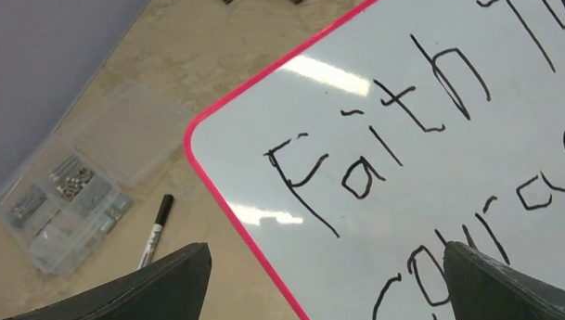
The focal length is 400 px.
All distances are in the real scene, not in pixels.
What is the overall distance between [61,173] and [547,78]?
0.649m

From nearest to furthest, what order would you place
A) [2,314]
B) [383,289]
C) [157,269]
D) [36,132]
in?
1. [157,269]
2. [383,289]
3. [2,314]
4. [36,132]

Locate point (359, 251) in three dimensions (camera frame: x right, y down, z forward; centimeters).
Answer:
(5.6, 6.7, 28.6)

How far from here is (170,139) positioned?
1.976 feet

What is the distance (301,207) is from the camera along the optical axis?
0.294 metres

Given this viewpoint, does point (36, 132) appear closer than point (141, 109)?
No

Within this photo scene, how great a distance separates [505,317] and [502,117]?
0.243m

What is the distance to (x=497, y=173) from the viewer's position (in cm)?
28.5

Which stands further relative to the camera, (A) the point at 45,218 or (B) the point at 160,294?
(A) the point at 45,218

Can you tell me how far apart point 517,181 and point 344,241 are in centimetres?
13.8

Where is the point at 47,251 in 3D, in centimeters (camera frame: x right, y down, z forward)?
(-29.1, 11.6, 53.0)

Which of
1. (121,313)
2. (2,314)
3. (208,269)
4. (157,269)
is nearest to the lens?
(121,313)

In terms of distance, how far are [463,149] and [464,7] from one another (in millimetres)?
111

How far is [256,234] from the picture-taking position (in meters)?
0.294

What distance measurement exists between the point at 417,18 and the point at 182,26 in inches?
21.29

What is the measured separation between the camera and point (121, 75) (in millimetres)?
741

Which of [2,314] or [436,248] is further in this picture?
[2,314]

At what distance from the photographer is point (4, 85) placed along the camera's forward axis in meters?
0.718

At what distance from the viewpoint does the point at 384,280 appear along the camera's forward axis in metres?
0.282

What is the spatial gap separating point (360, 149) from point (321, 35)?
0.093 metres

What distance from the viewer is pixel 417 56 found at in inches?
11.86

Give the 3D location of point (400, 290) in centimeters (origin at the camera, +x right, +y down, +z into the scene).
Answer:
(8.6, 9.5, 28.0)

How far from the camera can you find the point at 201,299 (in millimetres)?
142
